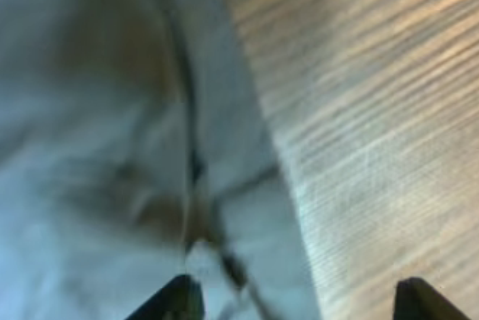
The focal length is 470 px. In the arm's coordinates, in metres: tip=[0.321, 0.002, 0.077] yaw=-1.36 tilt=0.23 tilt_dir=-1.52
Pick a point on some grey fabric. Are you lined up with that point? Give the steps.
Grey fabric: pixel (58, 162)
Spot straight below the gripper: (245, 126)
Offset right in the image ≈ -0.064 m
Offset up in the image ≈ -0.009 m
Image right, in the arm's axes = (cos(yaw), sin(yaw)) = (cos(-1.36), sin(-1.36)) = (0.209, -0.978)
Image up, in the arm's axes = (-sin(yaw), cos(yaw)) = (0.978, 0.209)
Move = offset right * image right + offset up * image up = -0.064 * (0.209, -0.978) + (-0.009) * (0.978, 0.209) = (-0.022, 0.061) m
New position = tip + move = (0.321, 0.002) + (-0.022, 0.061) = (0.299, 0.063) m
Length of the move = sqrt((-0.022)^2 + 0.061^2) = 0.065 m
Lined up (within 0.02 m)? 0.065 >= 0.02, so no
